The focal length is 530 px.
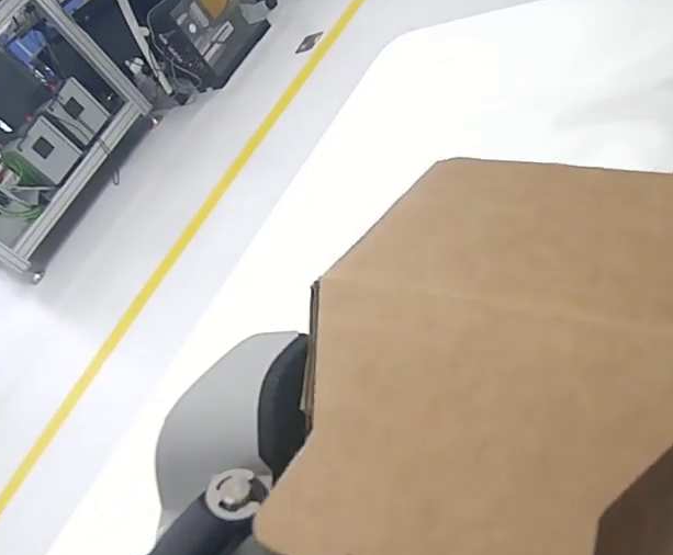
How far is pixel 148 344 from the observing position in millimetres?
1755

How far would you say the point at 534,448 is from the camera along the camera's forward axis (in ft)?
0.239

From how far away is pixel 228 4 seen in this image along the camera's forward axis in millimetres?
2901

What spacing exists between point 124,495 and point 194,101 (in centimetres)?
280.3

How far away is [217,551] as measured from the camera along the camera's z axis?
76mm

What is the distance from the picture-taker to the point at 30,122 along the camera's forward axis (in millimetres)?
2801

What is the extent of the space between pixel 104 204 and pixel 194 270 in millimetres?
1198

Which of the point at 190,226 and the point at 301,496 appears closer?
the point at 301,496

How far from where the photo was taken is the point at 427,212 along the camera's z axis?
13.5 cm

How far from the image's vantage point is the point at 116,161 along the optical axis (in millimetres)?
3076

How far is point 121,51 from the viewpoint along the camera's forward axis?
3010 millimetres

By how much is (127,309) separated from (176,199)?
1.886ft

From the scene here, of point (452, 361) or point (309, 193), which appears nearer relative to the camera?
point (452, 361)

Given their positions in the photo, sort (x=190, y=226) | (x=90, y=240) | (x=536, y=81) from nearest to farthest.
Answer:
1. (x=536, y=81)
2. (x=190, y=226)
3. (x=90, y=240)

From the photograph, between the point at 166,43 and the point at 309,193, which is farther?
the point at 166,43

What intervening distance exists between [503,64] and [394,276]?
43.1cm

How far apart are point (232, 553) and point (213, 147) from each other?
2485 mm

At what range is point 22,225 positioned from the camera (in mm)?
2699

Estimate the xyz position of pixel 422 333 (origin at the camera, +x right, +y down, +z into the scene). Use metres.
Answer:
(0.015, 0.010, 0.094)

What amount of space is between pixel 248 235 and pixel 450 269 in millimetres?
1750

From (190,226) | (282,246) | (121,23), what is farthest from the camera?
(121,23)

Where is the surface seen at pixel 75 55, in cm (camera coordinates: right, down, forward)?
(-142.7, -121.1, 300.0)

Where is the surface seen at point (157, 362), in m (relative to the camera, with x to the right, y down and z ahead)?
(-0.583, 0.271, 1.666)
